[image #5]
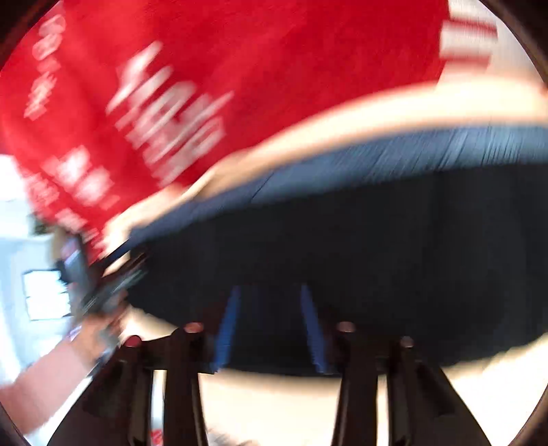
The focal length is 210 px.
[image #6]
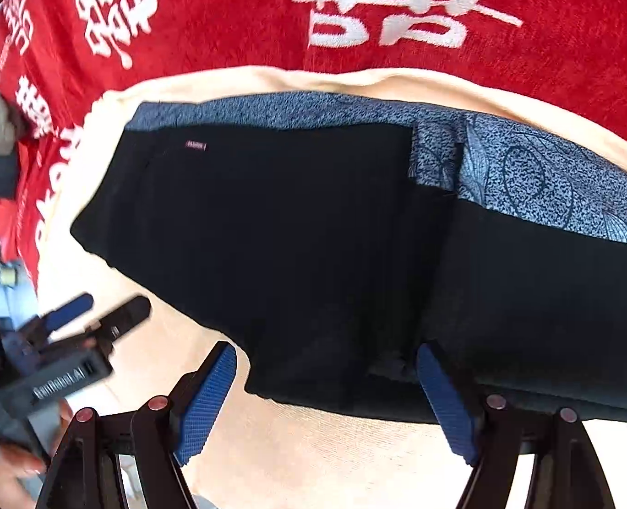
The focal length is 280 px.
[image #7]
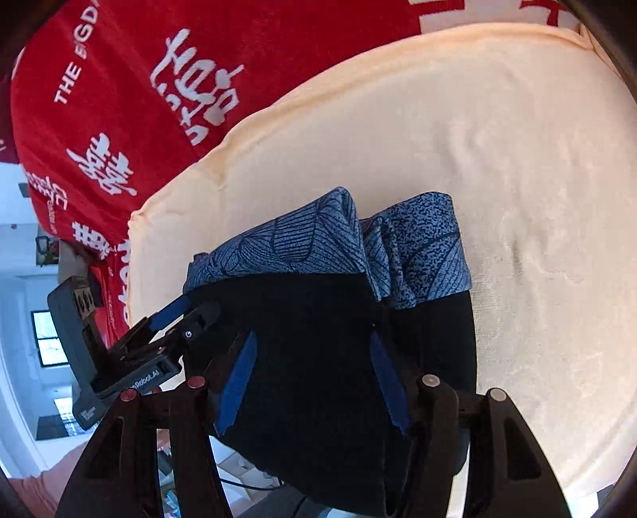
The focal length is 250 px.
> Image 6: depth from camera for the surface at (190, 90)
24.9 centimetres
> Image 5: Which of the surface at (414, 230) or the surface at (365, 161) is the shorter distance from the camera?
The surface at (414, 230)
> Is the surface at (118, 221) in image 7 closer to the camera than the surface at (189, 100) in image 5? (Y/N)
N
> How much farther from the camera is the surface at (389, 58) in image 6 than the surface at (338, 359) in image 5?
9.5 centimetres
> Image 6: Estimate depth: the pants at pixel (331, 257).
16.6 centimetres
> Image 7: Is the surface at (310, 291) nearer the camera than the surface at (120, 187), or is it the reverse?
The surface at (310, 291)
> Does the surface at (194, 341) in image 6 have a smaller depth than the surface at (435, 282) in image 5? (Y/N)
N
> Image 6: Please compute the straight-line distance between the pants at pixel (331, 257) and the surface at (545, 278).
12.5 centimetres
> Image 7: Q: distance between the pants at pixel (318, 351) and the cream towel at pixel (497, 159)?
16.4 centimetres
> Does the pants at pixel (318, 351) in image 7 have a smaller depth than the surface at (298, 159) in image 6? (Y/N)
Y
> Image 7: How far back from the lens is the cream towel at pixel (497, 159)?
11.4 centimetres
